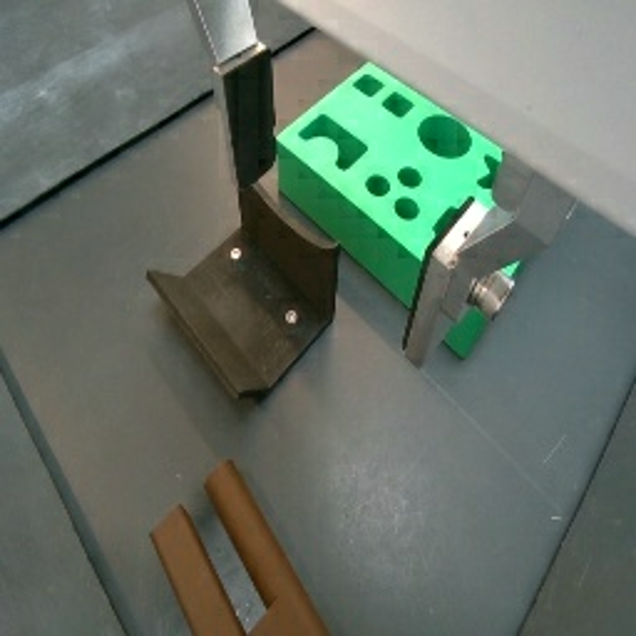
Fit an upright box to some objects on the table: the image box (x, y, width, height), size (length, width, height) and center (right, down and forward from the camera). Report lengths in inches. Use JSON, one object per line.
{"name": "black metal bracket", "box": [147, 184, 193, 214], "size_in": [4.6, 4.2, 2.4], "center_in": [-2.5, -0.7, 12.6]}

